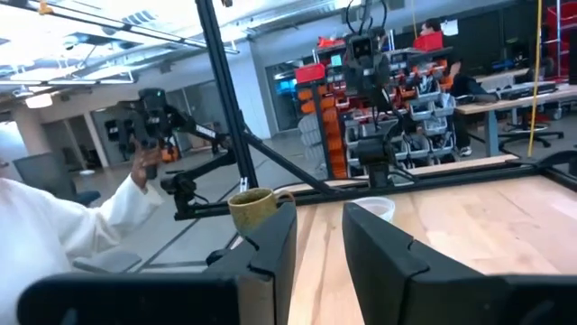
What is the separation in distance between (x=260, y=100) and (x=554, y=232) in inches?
199.75

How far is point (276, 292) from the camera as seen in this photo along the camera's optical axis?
60 mm

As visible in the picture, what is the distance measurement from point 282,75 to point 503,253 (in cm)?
505.6

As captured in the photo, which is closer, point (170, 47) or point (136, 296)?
point (136, 296)

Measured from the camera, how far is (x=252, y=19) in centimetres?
451.2

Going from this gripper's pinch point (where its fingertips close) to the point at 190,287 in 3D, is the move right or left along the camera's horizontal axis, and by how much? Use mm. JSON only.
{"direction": "left", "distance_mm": 22}

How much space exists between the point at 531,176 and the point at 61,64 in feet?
17.868

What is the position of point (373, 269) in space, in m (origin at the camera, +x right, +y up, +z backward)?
(0.022, -0.028, -0.075)

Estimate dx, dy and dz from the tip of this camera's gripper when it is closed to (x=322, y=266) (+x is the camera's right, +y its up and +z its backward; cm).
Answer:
(4.7, -16.4, -40.3)

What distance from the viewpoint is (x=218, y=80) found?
773mm

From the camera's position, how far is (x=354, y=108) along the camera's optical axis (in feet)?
8.121

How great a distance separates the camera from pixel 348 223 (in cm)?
9.5

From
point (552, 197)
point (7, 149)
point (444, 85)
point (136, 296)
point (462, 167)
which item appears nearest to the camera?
point (136, 296)

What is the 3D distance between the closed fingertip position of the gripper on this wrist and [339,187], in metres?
0.716

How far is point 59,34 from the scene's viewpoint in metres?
3.608

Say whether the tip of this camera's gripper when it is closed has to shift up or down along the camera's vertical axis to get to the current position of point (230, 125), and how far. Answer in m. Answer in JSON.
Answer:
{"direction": "up", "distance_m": 0.122}

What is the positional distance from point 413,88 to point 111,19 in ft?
10.468

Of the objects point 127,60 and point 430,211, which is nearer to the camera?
point 430,211

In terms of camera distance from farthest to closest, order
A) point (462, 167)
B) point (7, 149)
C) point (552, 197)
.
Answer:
point (7, 149), point (462, 167), point (552, 197)

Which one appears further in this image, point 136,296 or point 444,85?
point 444,85

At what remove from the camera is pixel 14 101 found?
4560mm

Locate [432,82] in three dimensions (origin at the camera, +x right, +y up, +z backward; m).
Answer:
(0.991, 0.560, -2.006)

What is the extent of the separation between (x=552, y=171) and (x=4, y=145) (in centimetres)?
617.0

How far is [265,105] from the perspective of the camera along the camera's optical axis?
5311 millimetres

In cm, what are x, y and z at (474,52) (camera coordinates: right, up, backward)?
(224.6, 133.9, -349.1)

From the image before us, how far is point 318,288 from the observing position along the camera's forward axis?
1.508ft

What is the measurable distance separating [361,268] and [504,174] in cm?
77.2
